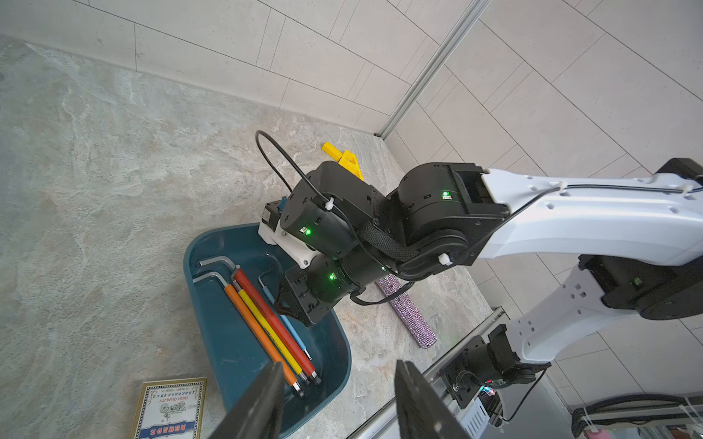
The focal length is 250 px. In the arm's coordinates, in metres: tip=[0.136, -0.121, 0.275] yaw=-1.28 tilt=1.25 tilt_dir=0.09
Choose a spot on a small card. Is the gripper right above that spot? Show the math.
Small card: at (169, 410)
Where the gripper would land: (215, 427)
Gap right in the picture ≈ -0.049 m
Gap up in the picture ≈ 0.010 m
Picture right, in the arm's axes = (cos(yaw), sin(yaw)) = (cos(-1.28), sin(-1.28)) = (0.287, -0.958)
Picture up, in the arm's axes = (-sin(yaw), cos(yaw)) = (0.958, 0.287)
Move = gap right × picture right + gap up × picture up = -0.049 × (0.287, -0.958) + 0.010 × (0.958, 0.287) = (-0.004, 0.050) m
Target = tip + move = (0.136, -0.121) + (-0.004, 0.050) = (0.132, -0.071) m
Distance to move = √((-0.004)² + 0.050²) = 0.050 m
Lined up (within 0.02 m)? 0.050 ≥ 0.02, so no
